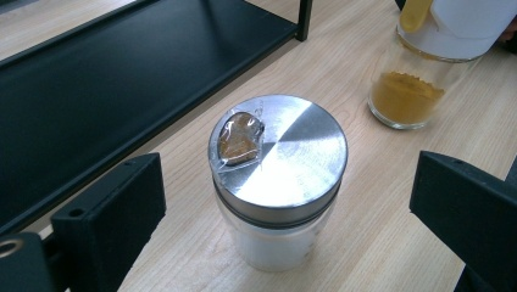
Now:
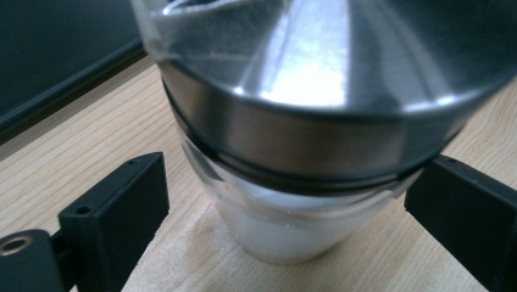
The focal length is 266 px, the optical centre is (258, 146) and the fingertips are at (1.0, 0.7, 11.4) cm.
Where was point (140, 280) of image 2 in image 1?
[179, 284]
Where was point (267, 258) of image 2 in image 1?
[262, 267]
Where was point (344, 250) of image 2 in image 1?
[314, 262]
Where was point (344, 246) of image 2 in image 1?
[314, 260]
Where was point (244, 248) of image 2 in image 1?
[247, 261]
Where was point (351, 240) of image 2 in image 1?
[318, 256]
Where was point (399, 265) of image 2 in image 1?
[349, 272]
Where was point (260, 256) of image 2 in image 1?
[257, 266]
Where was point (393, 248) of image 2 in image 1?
[346, 261]
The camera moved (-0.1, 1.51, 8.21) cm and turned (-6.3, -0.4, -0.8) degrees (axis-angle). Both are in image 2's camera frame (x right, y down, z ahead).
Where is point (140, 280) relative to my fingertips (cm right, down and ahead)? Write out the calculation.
In image 1: (179, 284)
Lens distortion: small
Corrected for the turn = (179, 284) rotated by (6.3, 0.4, 0.8) degrees = (183, 247)
Disparity in x = 183 - 140 = 43 px
Pixels from centre = 183 - 258 = -75 px
Depth = (focal length × move right - pixels from centre × move ahead) / disparity = (266 × (-0.1) - (-75) × 8.21) / 43 = (-26.6 - (-615.75)) / 43 = 589.15 / 43 = 13.7 cm
Right of the camera = (x - centre x) × depth / focal length = (140 - 258) × 13.7 / 266 = -6.1 cm
Down from the camera = (y - centre y) × depth / focal length = (280 - 146) × 13.7 / 266 = 6.9 cm
Offset = (right, down, depth) - fingertips = (-6.1, 6.9, 13.7) - (1.0, 0.7, 11.4) = (-7.1, 6.2, 2.3) cm
Between the fingers? no
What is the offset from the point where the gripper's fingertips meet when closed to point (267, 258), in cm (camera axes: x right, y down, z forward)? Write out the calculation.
In image 1: (262, 267)
Lens distortion: small
Corrected for the turn = (262, 267) rotated by (6.3, 0.4, 0.8) degrees = (262, 233)
Disparity in y = 233 - 258 = -25 px
Pixels from centre = 233 - 146 = 87 px
Depth = (focal length × move down - pixels from centre × move ahead) / disparity = (266 × 1.51 - 87 × 8.21) / (-25) = (401.66 - 714.27) / (-25) = -312.61 / (-25) = 12.5 cm
Right of the camera = (x - centre x) × depth / focal length = (267 - 258) × 12.5 / 266 = 0.4 cm
Down from the camera = (y - centre y) × depth / focal length = (258 - 146) × 12.5 / 266 = 5.3 cm
Offset = (right, down, depth) - fingertips = (0.4, 5.3, 12.5) - (1.0, 0.7, 11.4) = (-0.6, 4.6, 1.1) cm
Between the fingers? no
